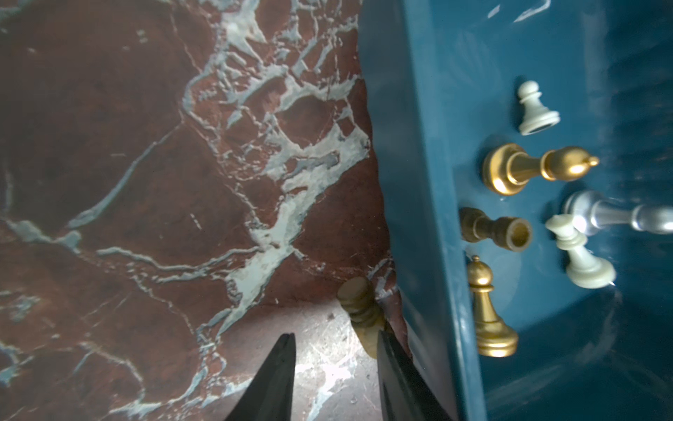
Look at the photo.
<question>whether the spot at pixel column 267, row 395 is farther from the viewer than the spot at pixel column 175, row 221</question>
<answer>no</answer>
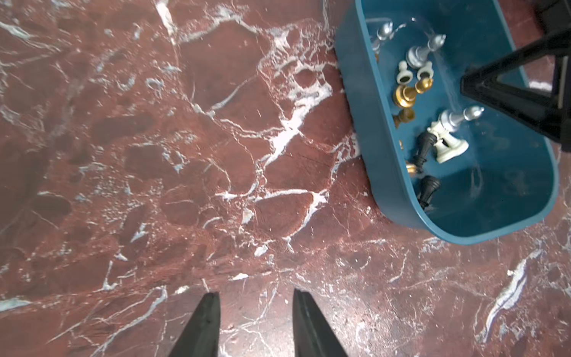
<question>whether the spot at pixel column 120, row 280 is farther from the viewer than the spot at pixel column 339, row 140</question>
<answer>no</answer>
